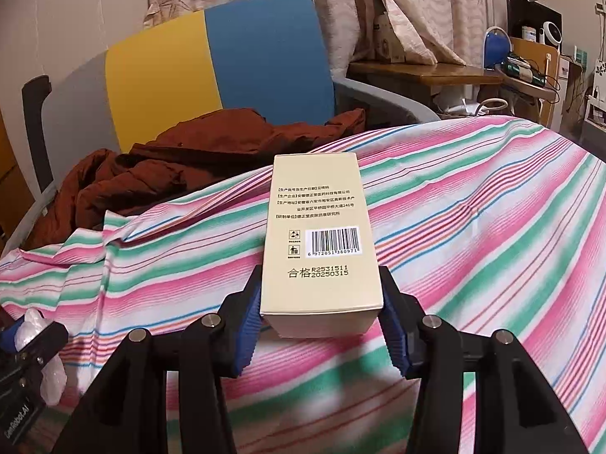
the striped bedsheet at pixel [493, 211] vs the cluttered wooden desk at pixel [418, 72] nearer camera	striped bedsheet
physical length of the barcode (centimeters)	2.5
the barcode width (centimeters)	1.4
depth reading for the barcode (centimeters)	11.7
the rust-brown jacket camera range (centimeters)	36.8
